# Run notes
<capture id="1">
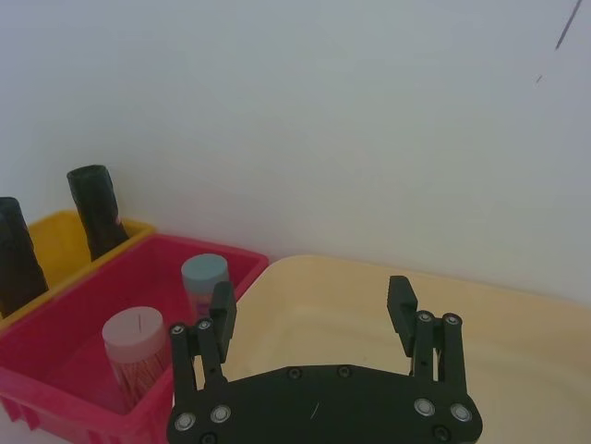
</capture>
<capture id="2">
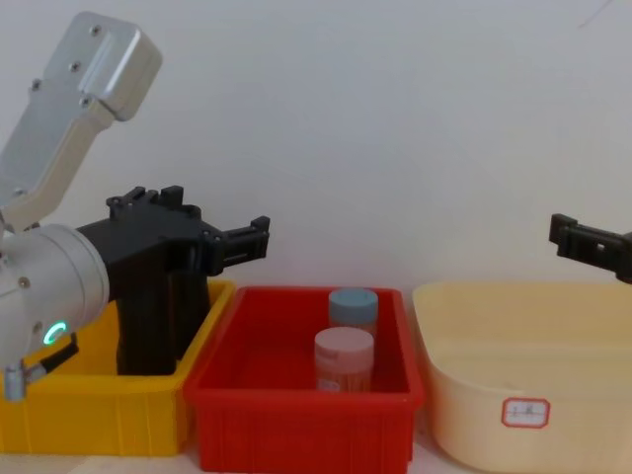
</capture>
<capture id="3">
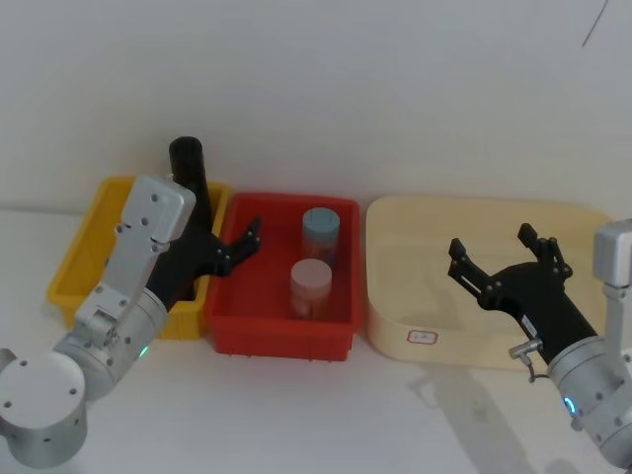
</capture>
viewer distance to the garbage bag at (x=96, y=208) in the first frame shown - 44.1 cm.
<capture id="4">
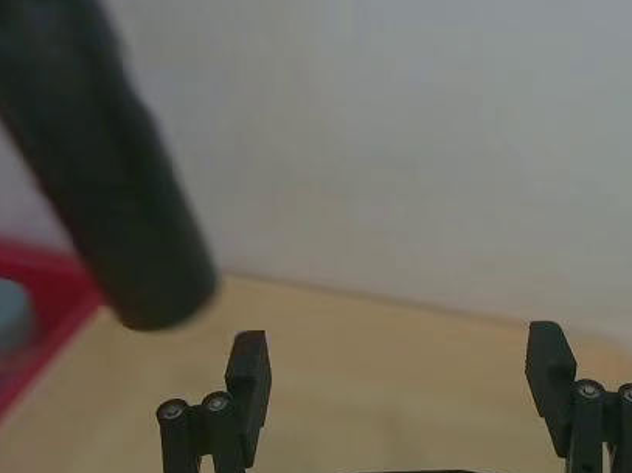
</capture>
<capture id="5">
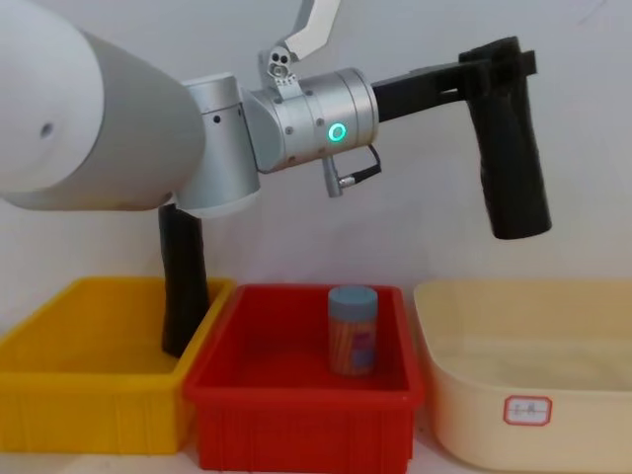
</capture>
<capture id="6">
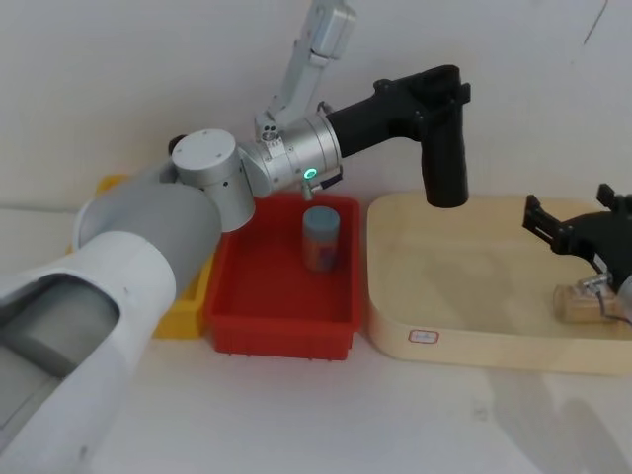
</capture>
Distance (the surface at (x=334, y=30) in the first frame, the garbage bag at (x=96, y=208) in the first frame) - 34.1 cm.
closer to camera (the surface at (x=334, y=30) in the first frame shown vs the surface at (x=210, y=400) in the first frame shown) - The surface at (x=210, y=400) in the first frame shown.
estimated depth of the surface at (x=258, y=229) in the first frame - 46.1 cm.
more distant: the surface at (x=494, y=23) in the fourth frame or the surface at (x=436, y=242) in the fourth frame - The surface at (x=436, y=242) in the fourth frame.
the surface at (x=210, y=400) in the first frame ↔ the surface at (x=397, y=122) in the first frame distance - 30.3 cm.
